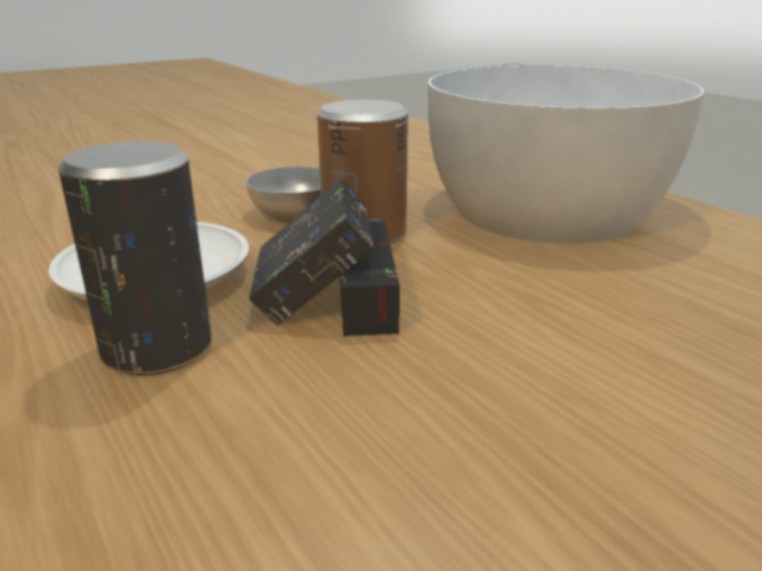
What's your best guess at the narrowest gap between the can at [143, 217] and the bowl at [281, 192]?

17.5 cm

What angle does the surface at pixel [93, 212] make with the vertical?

0 deg

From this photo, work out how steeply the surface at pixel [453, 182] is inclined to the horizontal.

69 deg

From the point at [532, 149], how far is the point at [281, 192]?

25.9 cm

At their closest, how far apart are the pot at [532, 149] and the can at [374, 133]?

3.0 cm

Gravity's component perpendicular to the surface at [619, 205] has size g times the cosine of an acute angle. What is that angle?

70 deg

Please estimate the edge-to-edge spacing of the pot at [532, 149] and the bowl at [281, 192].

9.0 cm

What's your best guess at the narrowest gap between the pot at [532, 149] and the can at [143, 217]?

24.1 cm

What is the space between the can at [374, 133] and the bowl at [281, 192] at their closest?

0.5 cm

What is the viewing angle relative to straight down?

64 deg

